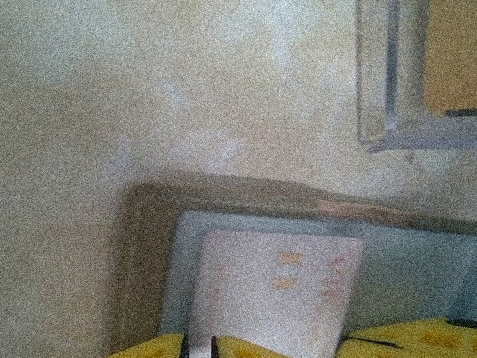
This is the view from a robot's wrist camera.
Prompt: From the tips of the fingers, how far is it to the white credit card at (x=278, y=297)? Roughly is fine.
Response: 1 in

